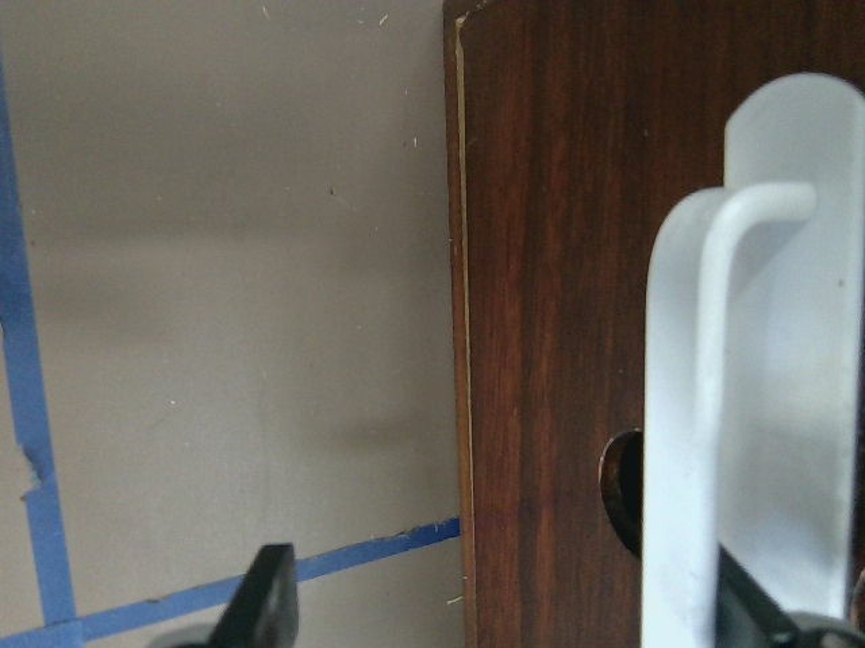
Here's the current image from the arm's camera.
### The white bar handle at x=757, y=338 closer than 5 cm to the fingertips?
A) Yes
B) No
B

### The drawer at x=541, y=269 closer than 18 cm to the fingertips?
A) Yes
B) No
A

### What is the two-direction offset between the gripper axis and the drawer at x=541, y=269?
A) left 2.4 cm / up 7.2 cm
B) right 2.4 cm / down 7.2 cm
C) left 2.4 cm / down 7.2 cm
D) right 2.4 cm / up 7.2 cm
D

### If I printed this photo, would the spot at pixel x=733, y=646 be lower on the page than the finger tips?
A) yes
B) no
A

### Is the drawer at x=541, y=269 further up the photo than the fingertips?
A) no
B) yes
B

